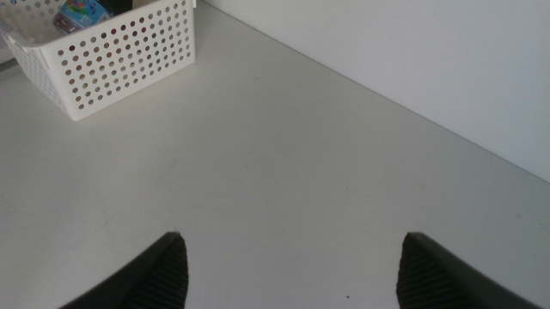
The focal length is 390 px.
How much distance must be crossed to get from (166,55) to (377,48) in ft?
1.140

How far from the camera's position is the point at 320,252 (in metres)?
0.475

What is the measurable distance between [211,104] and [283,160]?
167 mm

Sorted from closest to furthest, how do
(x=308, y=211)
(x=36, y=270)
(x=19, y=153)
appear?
(x=36, y=270) < (x=308, y=211) < (x=19, y=153)

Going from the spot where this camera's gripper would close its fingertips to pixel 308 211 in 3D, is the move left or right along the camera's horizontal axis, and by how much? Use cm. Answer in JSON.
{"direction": "right", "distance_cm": 4.4}

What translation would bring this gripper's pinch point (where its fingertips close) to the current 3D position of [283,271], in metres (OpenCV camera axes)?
(0.009, 0.103, 0.336)

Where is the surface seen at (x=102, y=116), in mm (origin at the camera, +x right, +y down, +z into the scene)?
(-261, -63, 611)

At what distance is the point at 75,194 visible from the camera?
0.508m

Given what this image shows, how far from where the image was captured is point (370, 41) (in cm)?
63.6

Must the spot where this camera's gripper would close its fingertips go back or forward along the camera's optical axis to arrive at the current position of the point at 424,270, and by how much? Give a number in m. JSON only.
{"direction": "back", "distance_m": 0.019}

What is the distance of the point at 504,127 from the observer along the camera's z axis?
22.62 inches

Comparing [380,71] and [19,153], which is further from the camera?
[380,71]

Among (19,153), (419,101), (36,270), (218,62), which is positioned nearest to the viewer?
(36,270)

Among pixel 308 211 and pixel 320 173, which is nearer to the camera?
pixel 308 211

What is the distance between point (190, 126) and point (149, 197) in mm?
144

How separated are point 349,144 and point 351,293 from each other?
0.241 meters

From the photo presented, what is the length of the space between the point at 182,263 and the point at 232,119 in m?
0.521

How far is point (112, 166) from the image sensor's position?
54.4 cm

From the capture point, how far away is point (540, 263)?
482mm

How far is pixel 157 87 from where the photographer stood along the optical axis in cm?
66.8

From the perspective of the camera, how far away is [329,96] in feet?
2.243

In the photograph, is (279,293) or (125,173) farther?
(125,173)

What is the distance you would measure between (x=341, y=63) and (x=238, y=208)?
1.142 ft

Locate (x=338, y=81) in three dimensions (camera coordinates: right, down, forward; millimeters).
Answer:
(127, -139, 715)

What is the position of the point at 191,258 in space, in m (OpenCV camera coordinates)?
(-0.092, 0.120, 0.458)

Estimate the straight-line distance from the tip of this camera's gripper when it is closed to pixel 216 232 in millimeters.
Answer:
378

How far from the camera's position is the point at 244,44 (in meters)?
0.778
